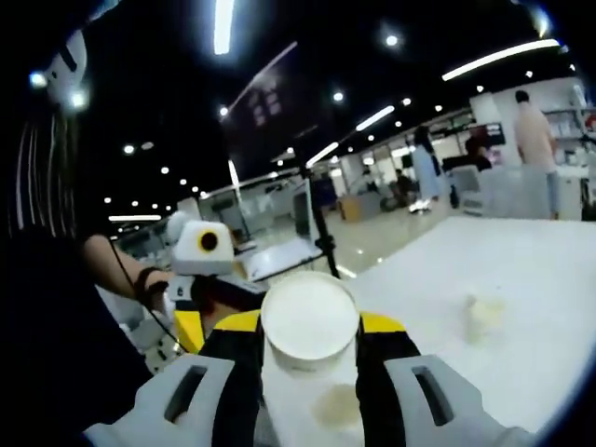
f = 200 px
the white paper cup at (309, 319) depth value (cm) ... 9
front-most of point (459, 226), point (277, 99) ... point (277, 99)
point (469, 194) z distance from camera (cm) ... 164
point (258, 138) to point (221, 336) depth separation (cm) ... 62
depth at point (200, 270) (cm) ... 21
sensor-to-point (464, 130) distance (cm) ... 334
